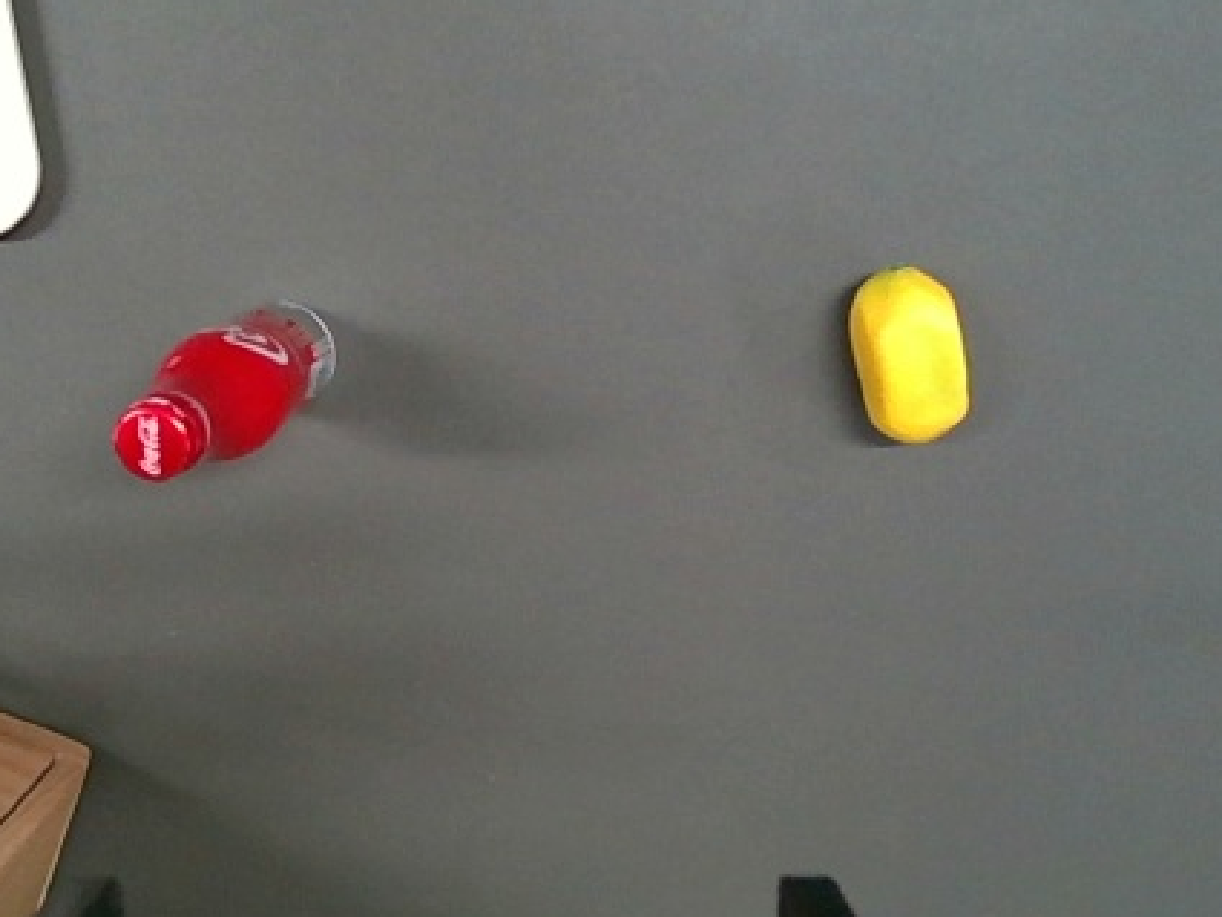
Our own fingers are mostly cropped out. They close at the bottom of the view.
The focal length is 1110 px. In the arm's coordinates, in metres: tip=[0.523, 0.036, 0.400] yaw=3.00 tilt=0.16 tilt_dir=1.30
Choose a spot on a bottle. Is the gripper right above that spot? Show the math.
Bottle: pixel (228, 386)
Spot straight below the gripper: (506, 395)
Gap right in the picture ≈ -0.099 m
Gap up in the picture ≈ 0.028 m
Picture right, in the arm's axes = (cos(yaw), sin(yaw)) = (cos(3.00), sin(3.00)) = (-0.990, 0.141)
Picture up, in the arm's axes = (-sin(yaw), cos(yaw)) = (-0.141, -0.990)
Move = gap right × picture right + gap up × picture up = -0.099 × (-0.990, 0.141) + 0.028 × (-0.141, -0.990) = (0.094, -0.042) m
New position = tip + move = (0.523, 0.036) + (0.094, -0.042) = (0.617, -0.006) m
Length of the move = √(0.094² + (-0.042)²) = 0.103 m
Lined up (within 0.02 m)? 0.103 ≥ 0.02, so no
